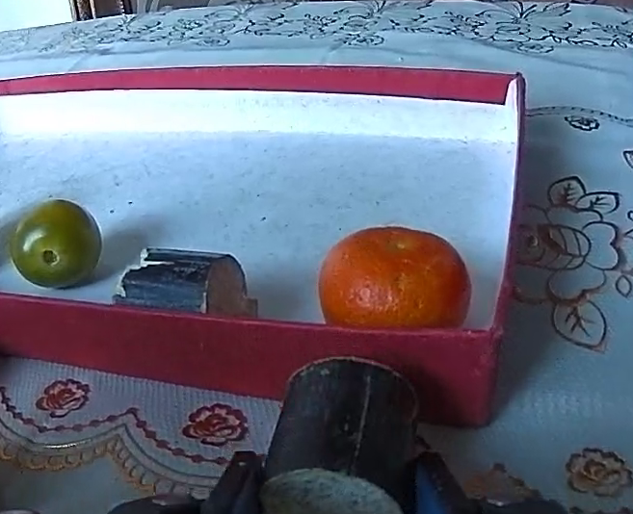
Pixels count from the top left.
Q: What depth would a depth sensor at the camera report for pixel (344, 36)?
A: I'd say 51.9 cm.
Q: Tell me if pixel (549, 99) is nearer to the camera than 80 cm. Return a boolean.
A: true
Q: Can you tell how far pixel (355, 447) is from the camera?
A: 12.9 cm or so.
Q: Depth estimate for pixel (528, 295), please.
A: I'd say 23.6 cm.
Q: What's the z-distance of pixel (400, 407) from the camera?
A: Looks like 14.1 cm.
